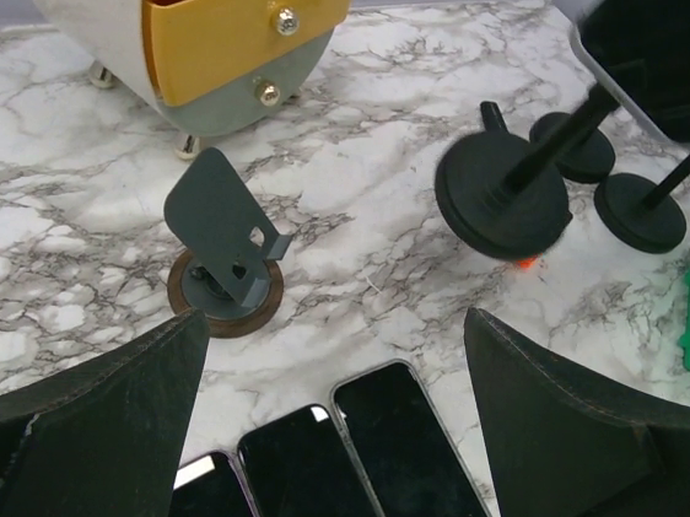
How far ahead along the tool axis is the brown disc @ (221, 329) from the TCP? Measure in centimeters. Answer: Something like 12.0 centimeters.
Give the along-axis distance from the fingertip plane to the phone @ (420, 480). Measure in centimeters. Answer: 1.9 centimeters.
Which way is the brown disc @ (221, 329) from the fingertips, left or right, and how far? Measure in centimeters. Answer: Probably 10.0 centimeters left.
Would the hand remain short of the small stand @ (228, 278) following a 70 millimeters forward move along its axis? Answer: Yes
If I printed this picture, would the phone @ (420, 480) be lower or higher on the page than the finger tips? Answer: In the picture, the phone @ (420, 480) appears lower than the finger tips.
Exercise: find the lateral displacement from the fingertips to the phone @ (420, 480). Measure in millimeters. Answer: Roughly 52 millimeters right.
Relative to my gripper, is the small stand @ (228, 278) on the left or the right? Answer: Pretty sure it's left.
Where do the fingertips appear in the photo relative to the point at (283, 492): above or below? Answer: The fingertips appear above the point at (283, 492) in the photo.
